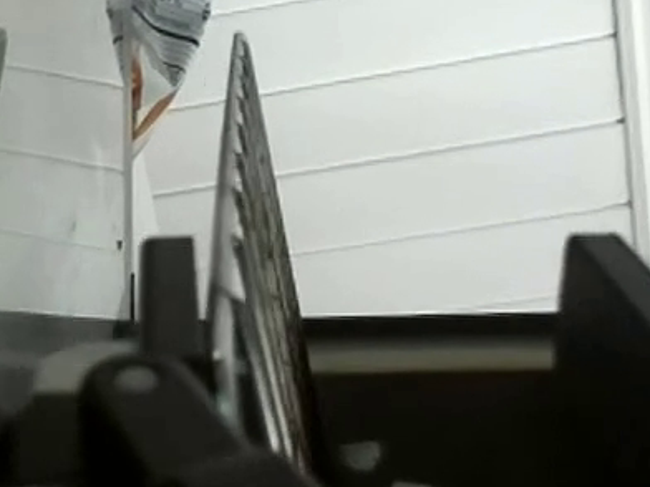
Operator: Does pixel (166, 63) or pixel (601, 159) sit farther from the camera? Answer in a sentence.
Robot: Of pixel (166, 63) and pixel (601, 159), the one sitting further away is pixel (601, 159).
Operator: Does pixel (446, 138) or pixel (567, 300) sit farther from the camera? Answer in a sentence.
Robot: Of pixel (446, 138) and pixel (567, 300), the one sitting further away is pixel (446, 138).
Operator: What is the distance between pixel (567, 300) and pixel (601, 159), measured point to point? Answer in a sentence.
Robot: The real-world distance between pixel (567, 300) and pixel (601, 159) is approximately 40.8 inches.
Operator: i need the depth for pixel (456, 120)
Answer in a sentence.
Robot: In this image, the depth of pixel (456, 120) is roughly 45.9 inches.
